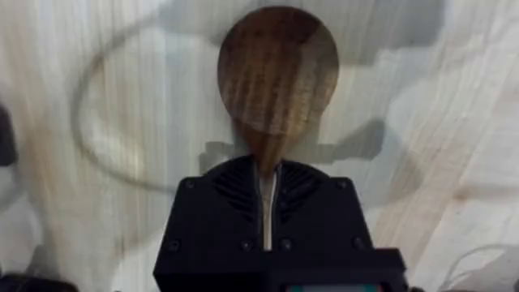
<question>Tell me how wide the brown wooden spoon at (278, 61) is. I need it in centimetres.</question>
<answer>7.7 cm</answer>
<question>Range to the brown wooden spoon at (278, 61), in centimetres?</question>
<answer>The camera is 17.7 cm from the brown wooden spoon at (278, 61).</answer>
